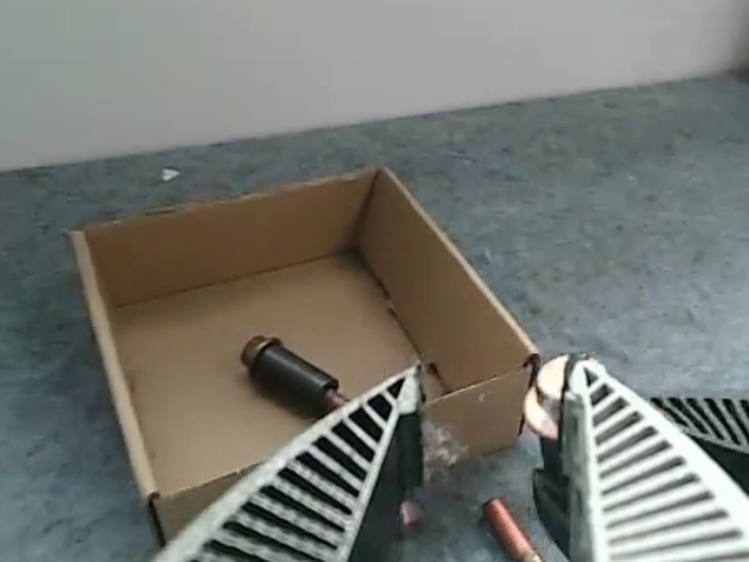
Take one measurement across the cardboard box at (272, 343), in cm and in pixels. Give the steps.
Real span ≈ 15.1 cm
Edge pixels: (111, 387), (485, 286)
Apparent span = √((485 − 111)² + (387 − 286)²) = 387 px
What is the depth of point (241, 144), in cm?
49.3
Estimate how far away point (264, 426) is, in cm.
32.2
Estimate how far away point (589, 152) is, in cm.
52.8
